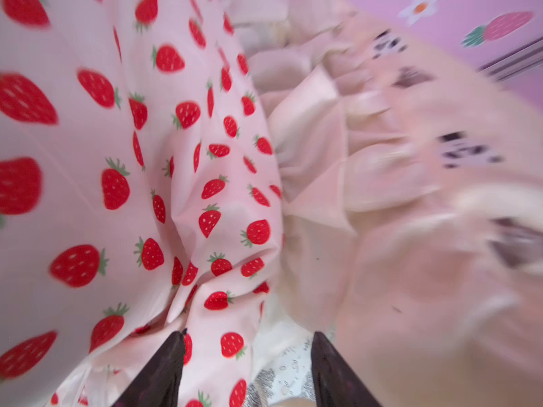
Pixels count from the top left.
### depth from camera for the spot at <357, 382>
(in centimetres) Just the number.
6.8

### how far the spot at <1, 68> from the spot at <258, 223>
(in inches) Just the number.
4.8

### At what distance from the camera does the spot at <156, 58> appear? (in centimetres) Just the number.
12.2

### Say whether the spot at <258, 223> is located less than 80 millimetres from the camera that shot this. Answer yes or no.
no

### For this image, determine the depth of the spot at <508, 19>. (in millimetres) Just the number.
456

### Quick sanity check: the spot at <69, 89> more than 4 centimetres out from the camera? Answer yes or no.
yes

